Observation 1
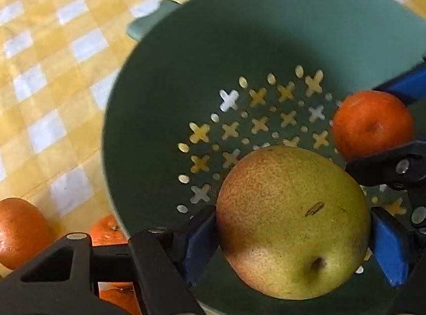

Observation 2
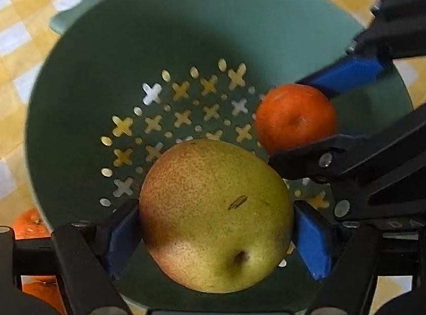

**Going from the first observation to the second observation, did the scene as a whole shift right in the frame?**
no

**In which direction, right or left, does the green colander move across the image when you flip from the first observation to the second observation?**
left

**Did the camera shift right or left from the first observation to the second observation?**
right

